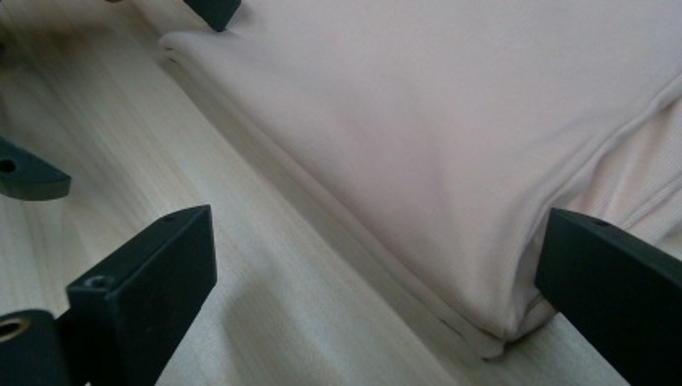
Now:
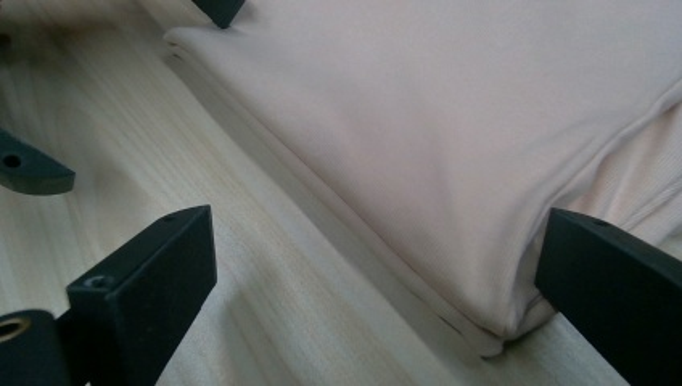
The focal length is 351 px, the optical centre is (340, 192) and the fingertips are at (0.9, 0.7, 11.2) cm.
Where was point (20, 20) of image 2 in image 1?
[13, 26]
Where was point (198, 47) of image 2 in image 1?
[194, 51]
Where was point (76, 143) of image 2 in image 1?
[72, 148]
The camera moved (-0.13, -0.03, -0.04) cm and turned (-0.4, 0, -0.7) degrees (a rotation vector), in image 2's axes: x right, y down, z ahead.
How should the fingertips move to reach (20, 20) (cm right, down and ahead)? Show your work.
Match in image 1: (13, 26)
Lens distortion: small
Corrected for the turn = (13, 26) rotated by (0.4, 0, 0.7) degrees = (14, 19)
Disparity in x = 14 − 20 = -6 px, too small to triangulate
Depth ≈ 17.6 cm
Right of the camera ≈ -16.2 cm
Down from the camera ≈ -8.7 cm
Offset = (right, down, depth) − fingertips = (-16.2, -8.7, 17.6) − (0.9, 0.7, 11.2) = (-17.1, -9.4, 6.4) cm
If I closed now, would that point be between the fingertips? no
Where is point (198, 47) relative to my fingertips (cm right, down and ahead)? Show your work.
Match in image 1: (194, 51)
Lens distortion: small
Corrected for the turn = (194, 51) rotated by (0.4, 0, 0.7) degrees = (195, 46)
Disparity in x = 195 − 198 = -3 px, too small to triangulate
Depth ≈ 13.8 cm
Right of the camera = (x − centre x) × depth / focal length = (198 − 340) × 13.8 / 351 = -5.6 cm
Down from the camera = (y − centre y) × depth / focal length = (47 − 192) × 13.8 / 351 = -5.7 cm
Offset = (right, down, depth) − fingertips = (-5.6, -5.7, 13.8) − (0.9, 0.7, 11.2) = (-6.5, -6.4, 2.6) cm
If I closed now, would that point be between the fingertips? no
